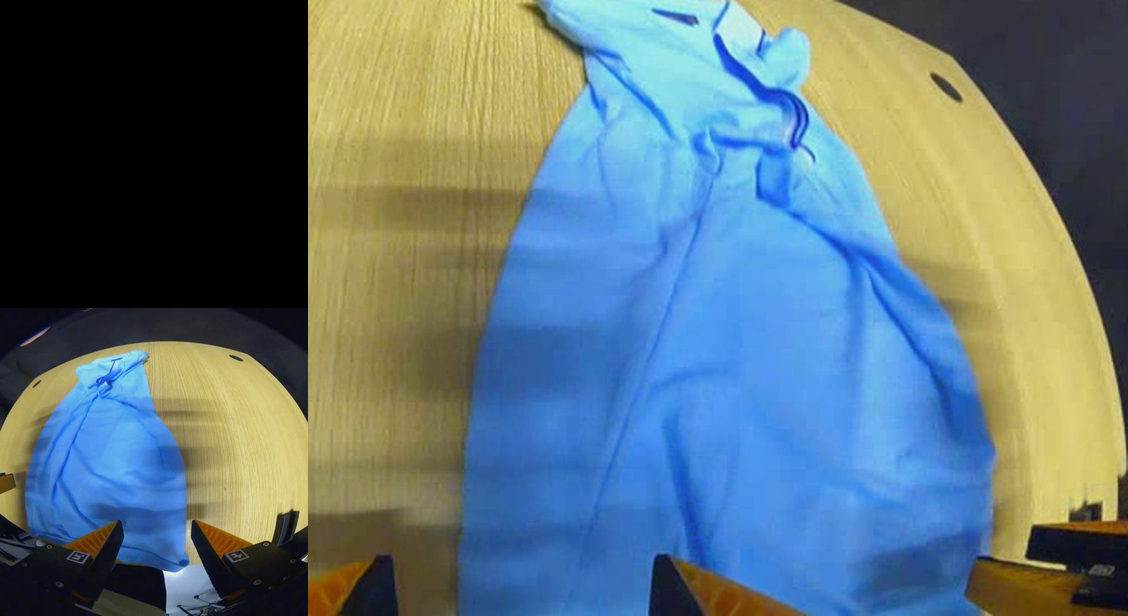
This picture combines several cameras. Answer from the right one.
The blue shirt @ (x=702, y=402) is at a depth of twenty-three centimetres.
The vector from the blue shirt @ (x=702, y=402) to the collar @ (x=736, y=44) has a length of thirty-four centimetres.
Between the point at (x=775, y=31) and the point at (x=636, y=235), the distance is thirty-six centimetres.
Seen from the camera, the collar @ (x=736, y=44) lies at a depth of forty centimetres.
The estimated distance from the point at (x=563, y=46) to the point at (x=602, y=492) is thirty-two centimetres.
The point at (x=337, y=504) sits fifteen centimetres from the camera.
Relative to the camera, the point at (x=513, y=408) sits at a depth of twenty centimetres.
